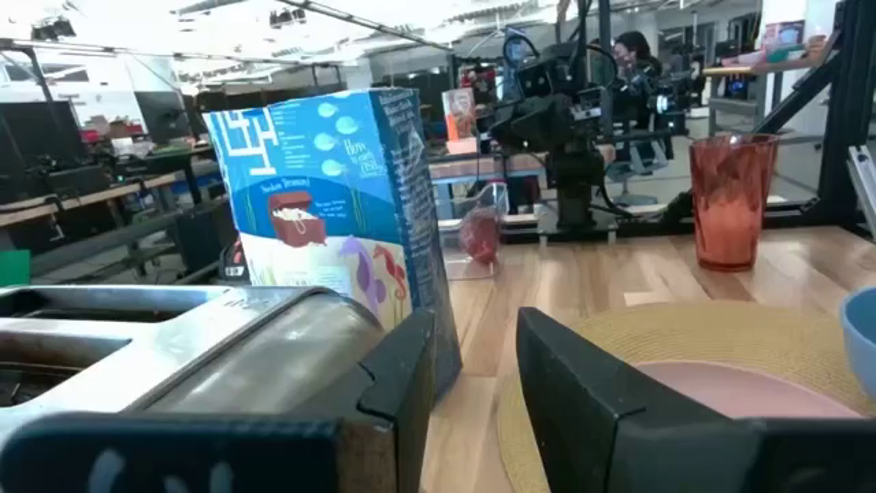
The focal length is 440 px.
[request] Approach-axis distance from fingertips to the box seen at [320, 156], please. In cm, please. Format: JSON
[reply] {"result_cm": 24.8}
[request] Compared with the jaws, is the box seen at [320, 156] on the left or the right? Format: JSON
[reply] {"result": "left"}
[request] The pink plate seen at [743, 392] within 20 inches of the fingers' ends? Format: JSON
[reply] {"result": true}
